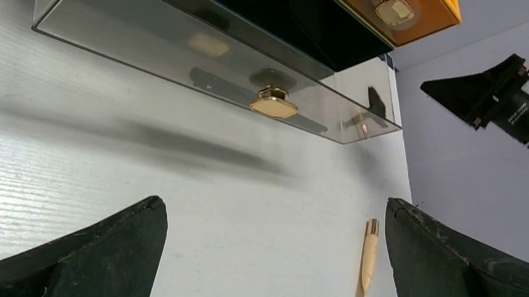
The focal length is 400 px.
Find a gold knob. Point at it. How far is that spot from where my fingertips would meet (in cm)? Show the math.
Where the fingertips would meet: pixel (273, 206), depth ≈ 14.9 cm
Gold knob: pixel (274, 102), depth ≈ 30.1 cm
Ahead = object depth − fingertip depth = 30.1 − 14.9 = 15.2 cm
Right of the fingertips ≈ -0.5 cm
Down from the fingertips ≈ -6.2 cm
Distance = √(ahead² + right² + down²) = √(15.2² + (-0.5)² + (-6.2)²) = 16.4 cm
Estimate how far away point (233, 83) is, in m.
0.293
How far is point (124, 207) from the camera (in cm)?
32.4
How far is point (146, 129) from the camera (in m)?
0.357
